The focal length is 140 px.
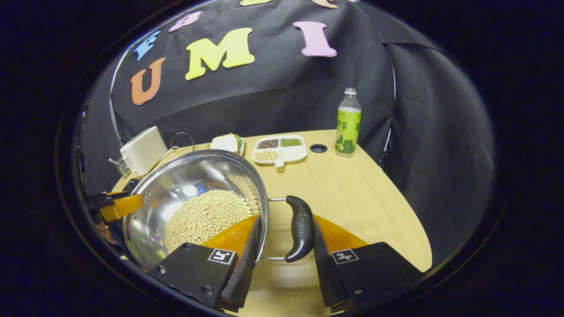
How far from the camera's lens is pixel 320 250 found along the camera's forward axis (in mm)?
80

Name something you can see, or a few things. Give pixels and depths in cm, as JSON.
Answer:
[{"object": "wooden table", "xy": [361, 198], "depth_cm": 24.5}, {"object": "steel pot", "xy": [189, 176], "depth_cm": 23.6}, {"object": "green bottle", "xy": [348, 123], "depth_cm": 30.6}]

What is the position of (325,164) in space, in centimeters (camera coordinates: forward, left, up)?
(35.2, -10.9, -0.8)

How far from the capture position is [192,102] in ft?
1.751

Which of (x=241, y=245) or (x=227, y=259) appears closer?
(x=227, y=259)

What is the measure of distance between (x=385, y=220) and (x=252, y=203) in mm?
238

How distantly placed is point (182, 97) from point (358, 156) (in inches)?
32.29

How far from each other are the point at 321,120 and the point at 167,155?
765 mm

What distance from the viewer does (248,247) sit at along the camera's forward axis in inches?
3.29

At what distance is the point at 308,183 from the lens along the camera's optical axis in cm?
30.3

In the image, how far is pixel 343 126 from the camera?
0.320 metres

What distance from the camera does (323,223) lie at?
0.391 feet

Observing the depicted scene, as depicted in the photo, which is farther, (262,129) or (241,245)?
(262,129)

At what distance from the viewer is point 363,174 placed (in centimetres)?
30.1

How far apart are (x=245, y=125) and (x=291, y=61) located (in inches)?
16.04

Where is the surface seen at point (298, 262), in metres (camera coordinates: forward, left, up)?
(0.159, -0.022, -0.168)

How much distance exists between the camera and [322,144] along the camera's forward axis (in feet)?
1.463

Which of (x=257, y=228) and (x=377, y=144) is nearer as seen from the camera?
(x=257, y=228)
